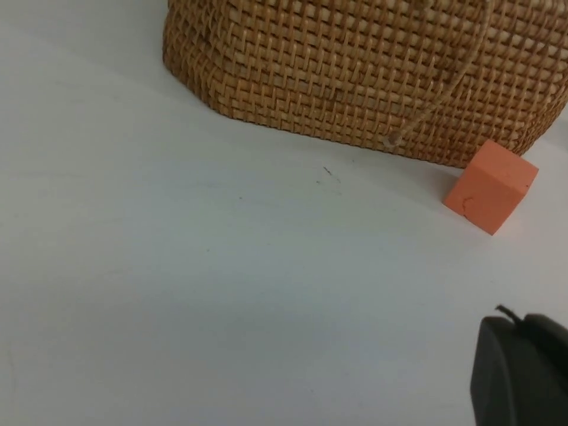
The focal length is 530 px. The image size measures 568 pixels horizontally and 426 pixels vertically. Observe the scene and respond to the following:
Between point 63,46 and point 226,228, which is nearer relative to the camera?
point 226,228

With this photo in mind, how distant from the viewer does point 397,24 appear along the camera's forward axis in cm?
27.4

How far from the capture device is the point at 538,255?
1.043ft

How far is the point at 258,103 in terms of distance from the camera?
1.009 ft

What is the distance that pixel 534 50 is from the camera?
28.0 cm

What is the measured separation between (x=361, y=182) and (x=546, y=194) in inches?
5.80

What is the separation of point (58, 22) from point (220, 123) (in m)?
0.123

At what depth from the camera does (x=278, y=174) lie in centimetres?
30.1

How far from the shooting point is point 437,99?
0.976ft

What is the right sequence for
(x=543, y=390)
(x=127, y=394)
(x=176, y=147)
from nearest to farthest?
(x=543, y=390) < (x=127, y=394) < (x=176, y=147)

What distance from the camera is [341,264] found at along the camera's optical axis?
26.7cm

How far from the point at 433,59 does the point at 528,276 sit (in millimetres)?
135

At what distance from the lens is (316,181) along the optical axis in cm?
30.6

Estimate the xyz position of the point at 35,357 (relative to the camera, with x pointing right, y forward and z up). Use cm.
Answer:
(-8.6, 19.1, -5.0)

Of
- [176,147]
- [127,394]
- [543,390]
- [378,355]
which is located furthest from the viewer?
[176,147]

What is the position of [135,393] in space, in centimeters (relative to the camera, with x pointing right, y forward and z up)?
(-5.2, 19.2, -6.4)

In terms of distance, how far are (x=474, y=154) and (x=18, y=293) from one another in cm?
26.0

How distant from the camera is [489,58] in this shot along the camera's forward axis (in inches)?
11.18

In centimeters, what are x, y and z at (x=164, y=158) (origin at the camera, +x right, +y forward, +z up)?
(-6.2, 28.2, 2.9)

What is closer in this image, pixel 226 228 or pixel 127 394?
pixel 127 394

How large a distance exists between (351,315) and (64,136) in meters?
0.166

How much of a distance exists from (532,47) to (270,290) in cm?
18.8

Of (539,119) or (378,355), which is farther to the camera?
(539,119)
